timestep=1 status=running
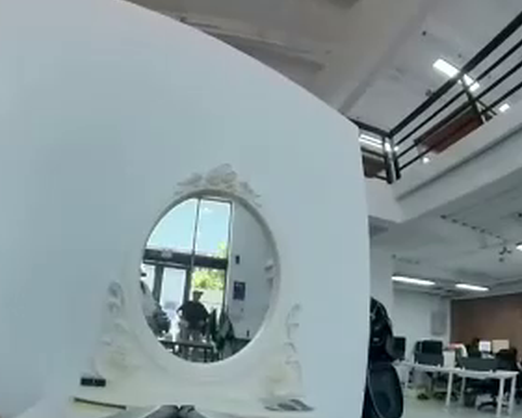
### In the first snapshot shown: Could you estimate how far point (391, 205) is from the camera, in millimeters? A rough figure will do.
About 3665 millimeters.

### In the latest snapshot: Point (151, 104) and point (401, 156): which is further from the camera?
Point (401, 156).

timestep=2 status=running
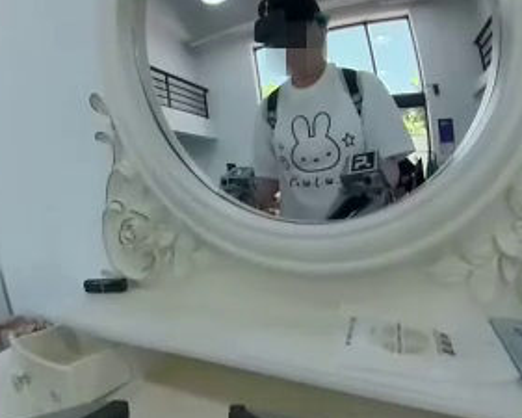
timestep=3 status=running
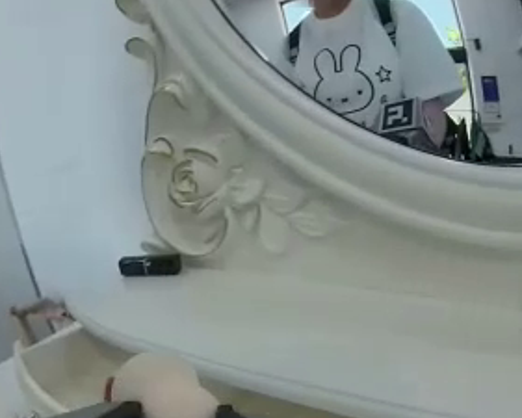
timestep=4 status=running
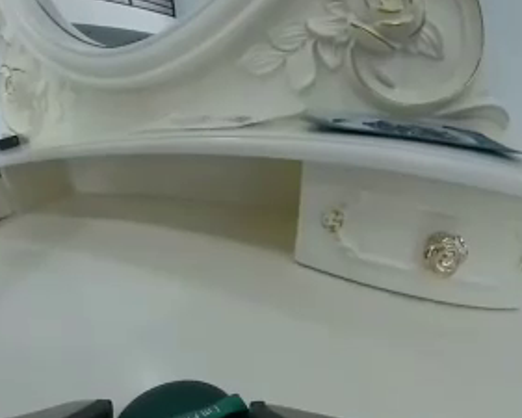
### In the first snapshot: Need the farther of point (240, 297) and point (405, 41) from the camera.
Point (405, 41).

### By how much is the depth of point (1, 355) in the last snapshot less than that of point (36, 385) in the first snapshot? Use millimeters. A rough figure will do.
465 millimeters.

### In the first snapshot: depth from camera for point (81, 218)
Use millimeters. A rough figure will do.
About 809 millimeters.

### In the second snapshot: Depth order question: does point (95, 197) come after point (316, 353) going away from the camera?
Yes.

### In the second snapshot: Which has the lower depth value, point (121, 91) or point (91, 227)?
Point (121, 91).

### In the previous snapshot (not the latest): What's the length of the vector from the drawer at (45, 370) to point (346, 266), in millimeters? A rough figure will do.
About 300 millimeters.

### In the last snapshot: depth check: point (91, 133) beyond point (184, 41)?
Yes.

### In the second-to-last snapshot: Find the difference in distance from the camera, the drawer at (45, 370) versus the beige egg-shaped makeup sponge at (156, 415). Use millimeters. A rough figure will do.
About 111 millimeters.

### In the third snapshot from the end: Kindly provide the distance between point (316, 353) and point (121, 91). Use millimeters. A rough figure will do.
About 395 millimeters.

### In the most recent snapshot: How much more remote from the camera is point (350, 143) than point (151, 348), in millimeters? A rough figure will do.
About 30 millimeters.

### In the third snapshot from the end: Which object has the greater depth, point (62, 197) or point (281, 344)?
Point (62, 197).

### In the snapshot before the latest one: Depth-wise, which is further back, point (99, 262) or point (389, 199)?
Point (99, 262).

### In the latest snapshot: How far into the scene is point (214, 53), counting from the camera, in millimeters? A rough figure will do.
About 262 millimeters.

